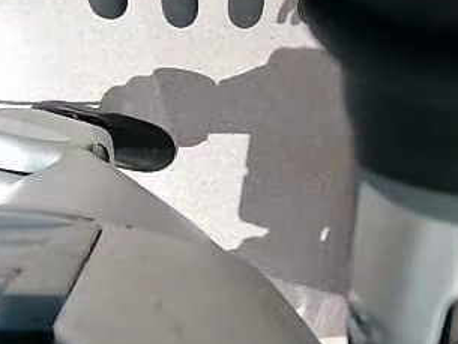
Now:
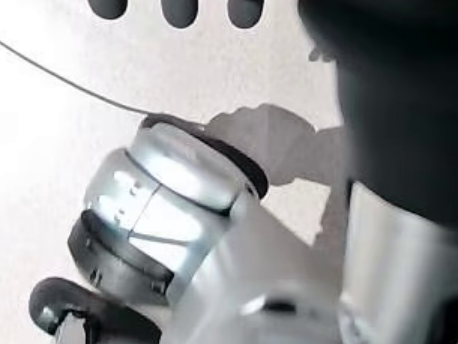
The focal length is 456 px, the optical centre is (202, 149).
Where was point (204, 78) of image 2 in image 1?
[84, 56]
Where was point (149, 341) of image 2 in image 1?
hidden
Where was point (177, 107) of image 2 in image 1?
[64, 92]
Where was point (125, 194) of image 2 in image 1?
out of view
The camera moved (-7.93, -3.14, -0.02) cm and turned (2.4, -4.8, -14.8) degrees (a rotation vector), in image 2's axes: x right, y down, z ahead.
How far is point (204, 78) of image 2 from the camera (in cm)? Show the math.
In image 1: (84, 56)
Lens distortion: small
With the camera's turn undone = (84, 56) rotated by (-2.4, 4.8, 14.8) degrees = (149, 55)
Shift in x = 149 - 204 = -55 px
Pixels from centre = 149 - 202 = -53 px
Depth = (focal length * move right - pixels from centre * move ahead) / shift = (456 * (-7.93) - (-53) * (-0.02)) / (-55) = (-3616.08 - 1.06) / (-55) = -3617.14 / (-55) = 65.8 cm
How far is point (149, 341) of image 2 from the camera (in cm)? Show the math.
In image 1: hidden, so can't triangulate
Depth: about 65.4 cm
